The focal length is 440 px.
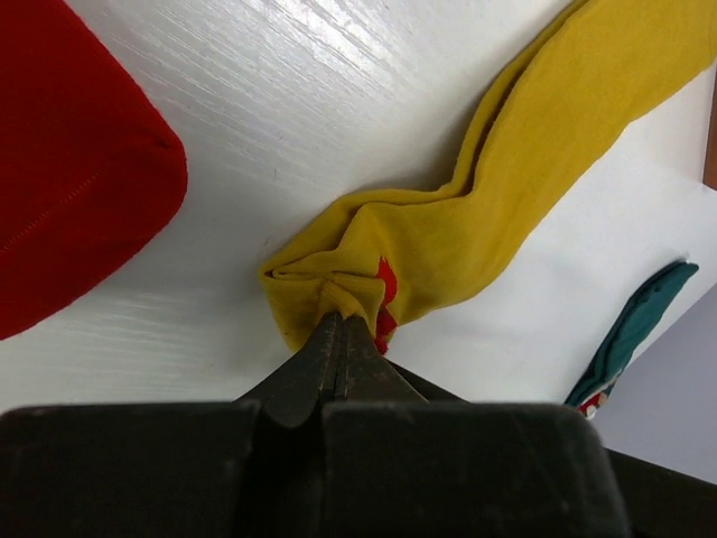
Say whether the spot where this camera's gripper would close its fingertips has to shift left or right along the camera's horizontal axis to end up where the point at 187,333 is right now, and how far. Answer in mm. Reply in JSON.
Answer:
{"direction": "left", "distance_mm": 53}

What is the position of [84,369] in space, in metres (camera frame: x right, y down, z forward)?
(-0.087, 0.029, 0.136)

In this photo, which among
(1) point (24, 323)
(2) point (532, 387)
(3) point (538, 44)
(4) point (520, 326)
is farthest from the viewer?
(2) point (532, 387)

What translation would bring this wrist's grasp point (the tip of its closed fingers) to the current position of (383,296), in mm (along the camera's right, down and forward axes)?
(14, -9, 9)

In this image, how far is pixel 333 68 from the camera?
116 millimetres

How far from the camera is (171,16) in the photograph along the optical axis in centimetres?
9.1

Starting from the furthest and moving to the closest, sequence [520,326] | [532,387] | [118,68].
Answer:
[532,387], [520,326], [118,68]

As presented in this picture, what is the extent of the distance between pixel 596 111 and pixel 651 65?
2.8cm

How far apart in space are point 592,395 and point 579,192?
0.397 meters

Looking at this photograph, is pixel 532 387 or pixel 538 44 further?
pixel 532 387

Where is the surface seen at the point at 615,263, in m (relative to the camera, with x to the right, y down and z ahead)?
(0.194, -0.009, 0.332)

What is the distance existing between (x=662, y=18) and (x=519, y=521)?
0.656ft

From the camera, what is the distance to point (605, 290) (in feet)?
1.175

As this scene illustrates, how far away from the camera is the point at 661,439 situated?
63.1cm

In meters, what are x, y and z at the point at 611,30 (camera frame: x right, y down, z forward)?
(0.088, -0.086, 0.152)

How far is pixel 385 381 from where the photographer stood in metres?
0.088

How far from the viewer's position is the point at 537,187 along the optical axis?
0.582 feet

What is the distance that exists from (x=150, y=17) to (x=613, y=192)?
0.816 feet

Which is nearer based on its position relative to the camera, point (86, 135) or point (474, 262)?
point (86, 135)

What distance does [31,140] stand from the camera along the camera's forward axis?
0.084 metres

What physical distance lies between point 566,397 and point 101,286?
21.95 inches

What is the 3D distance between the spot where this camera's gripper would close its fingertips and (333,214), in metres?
0.037

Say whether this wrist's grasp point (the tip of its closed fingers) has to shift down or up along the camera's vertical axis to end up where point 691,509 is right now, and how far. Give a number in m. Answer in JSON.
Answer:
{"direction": "down", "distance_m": 0.042}

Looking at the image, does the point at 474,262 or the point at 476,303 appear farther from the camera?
the point at 476,303

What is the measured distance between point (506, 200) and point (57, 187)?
145mm

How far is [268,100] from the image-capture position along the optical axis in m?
0.113

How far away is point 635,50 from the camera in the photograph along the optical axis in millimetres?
164
